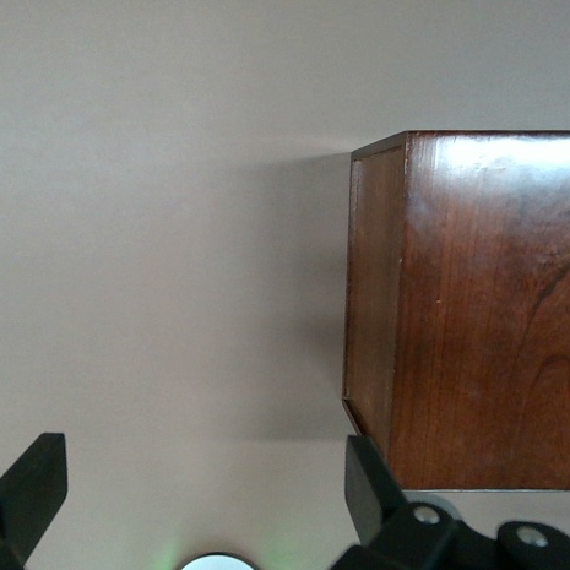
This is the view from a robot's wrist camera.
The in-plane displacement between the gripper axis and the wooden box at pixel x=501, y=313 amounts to 0.255 meters to the right and 0.009 meters up.
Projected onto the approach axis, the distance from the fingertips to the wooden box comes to 0.272 meters.
